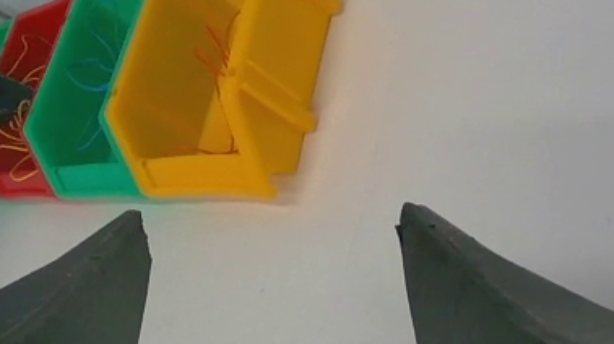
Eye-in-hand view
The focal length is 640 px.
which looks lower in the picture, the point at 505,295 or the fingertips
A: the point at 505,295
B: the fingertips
A
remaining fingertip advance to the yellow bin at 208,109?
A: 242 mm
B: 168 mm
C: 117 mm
A
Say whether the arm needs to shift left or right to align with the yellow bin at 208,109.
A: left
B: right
A
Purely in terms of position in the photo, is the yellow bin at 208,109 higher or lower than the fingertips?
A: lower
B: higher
B
